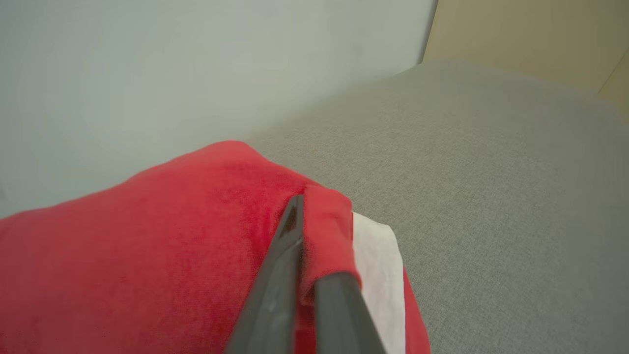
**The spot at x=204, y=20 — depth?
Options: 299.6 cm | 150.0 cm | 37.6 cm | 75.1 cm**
37.6 cm

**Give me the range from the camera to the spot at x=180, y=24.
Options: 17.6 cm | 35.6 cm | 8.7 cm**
35.6 cm

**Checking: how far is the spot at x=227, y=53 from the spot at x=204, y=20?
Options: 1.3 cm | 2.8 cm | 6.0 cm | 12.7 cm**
6.0 cm

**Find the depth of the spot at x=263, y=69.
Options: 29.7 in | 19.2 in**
19.2 in

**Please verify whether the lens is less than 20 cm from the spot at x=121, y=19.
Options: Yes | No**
No

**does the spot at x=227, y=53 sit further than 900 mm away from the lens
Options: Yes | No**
No

